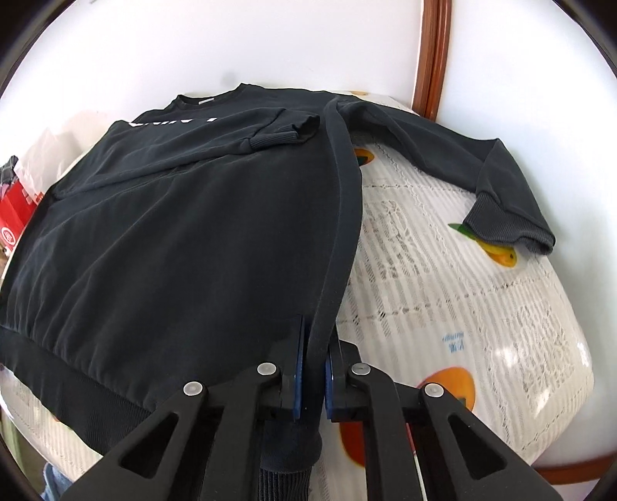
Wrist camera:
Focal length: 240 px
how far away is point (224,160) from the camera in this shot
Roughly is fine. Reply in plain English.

Approximately 22 centimetres.

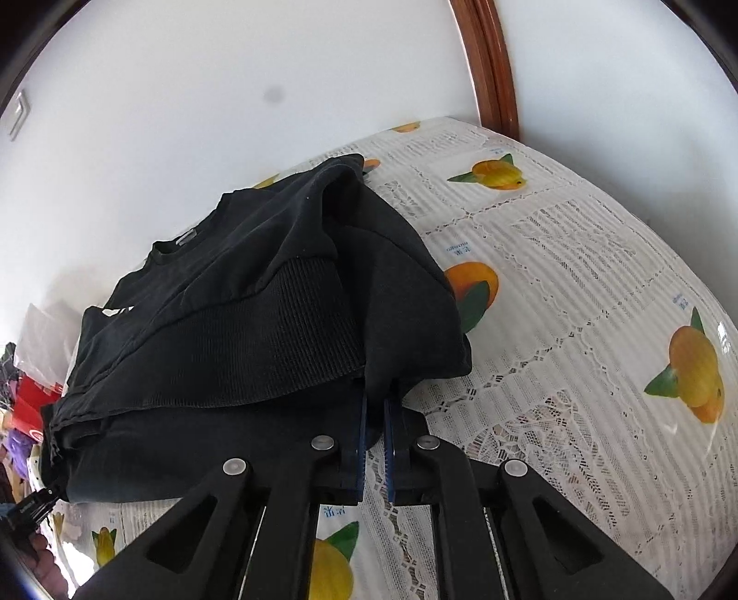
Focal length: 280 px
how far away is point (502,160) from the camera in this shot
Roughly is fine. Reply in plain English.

Approximately 26 centimetres.

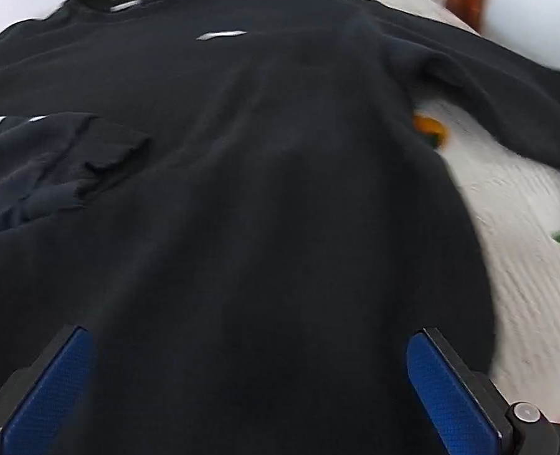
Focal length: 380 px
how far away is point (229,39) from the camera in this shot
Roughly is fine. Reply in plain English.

Approximately 36 centimetres.

